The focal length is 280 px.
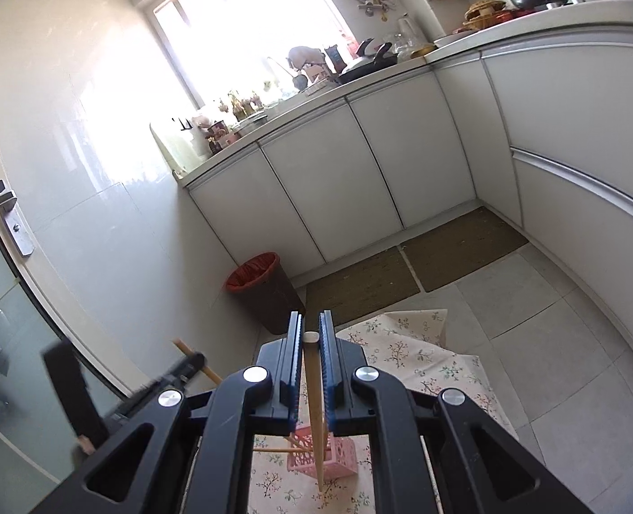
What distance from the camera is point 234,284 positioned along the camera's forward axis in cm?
117.8

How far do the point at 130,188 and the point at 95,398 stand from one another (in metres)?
0.72

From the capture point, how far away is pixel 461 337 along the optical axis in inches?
29.18

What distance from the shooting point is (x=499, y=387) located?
1.786 ft

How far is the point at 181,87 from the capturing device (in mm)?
1393

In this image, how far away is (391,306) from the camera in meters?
1.01

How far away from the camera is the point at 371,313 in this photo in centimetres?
103.5

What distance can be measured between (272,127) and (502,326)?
108.7 centimetres

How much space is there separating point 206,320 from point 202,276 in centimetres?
18.2

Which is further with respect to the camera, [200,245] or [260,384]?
[200,245]

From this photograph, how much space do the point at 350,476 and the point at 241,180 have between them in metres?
1.10

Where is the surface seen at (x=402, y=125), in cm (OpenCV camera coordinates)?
(35.2, -53.5, 100.1)

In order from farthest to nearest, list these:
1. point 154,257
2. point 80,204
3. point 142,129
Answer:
point 142,129
point 154,257
point 80,204

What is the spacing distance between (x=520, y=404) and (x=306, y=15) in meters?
2.07

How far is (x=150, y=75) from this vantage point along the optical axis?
1073 mm

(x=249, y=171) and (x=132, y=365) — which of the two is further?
(x=249, y=171)

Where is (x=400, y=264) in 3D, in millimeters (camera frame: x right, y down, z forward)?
(373, 33, 1188)

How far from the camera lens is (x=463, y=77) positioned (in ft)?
2.31

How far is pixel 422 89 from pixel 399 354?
3.286 ft

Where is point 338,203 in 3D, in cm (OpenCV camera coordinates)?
(9.5, -22.9, 118.0)

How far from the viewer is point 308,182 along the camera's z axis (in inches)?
44.53

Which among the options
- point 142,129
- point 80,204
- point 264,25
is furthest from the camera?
point 264,25

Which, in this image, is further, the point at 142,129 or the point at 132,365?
the point at 142,129
